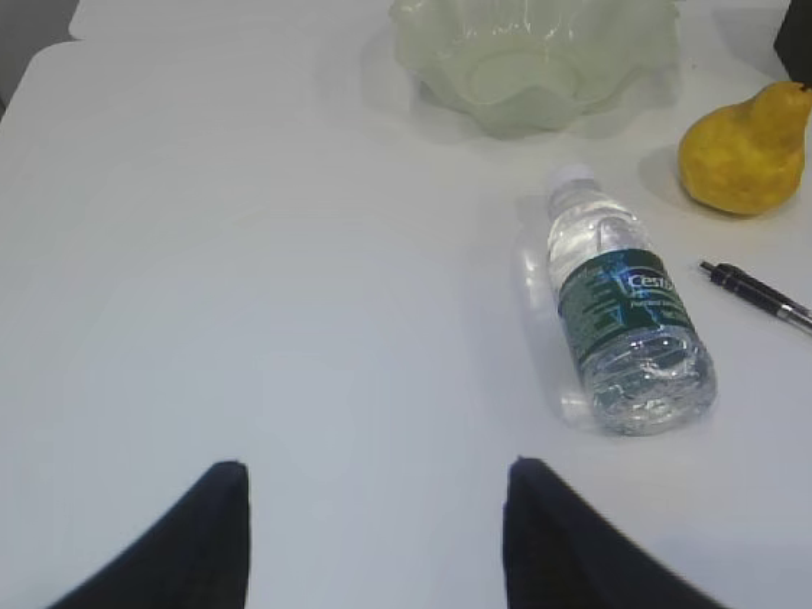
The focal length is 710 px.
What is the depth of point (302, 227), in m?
0.492
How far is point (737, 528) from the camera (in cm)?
34.3
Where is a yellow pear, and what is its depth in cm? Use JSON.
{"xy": [743, 152], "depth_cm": 43.7}
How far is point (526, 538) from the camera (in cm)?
10.4
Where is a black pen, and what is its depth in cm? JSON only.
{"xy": [727, 275], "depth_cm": 43.3}
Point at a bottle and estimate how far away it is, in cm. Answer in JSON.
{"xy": [646, 372], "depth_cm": 34.1}
